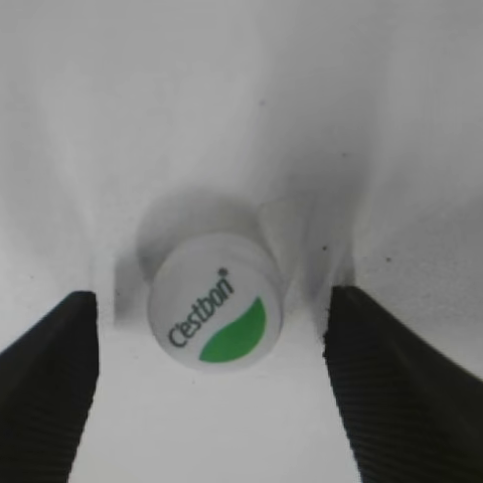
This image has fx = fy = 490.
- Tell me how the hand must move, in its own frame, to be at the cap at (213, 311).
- Estimate: 0.0 in left, 0.4 in up and 0.4 in back.
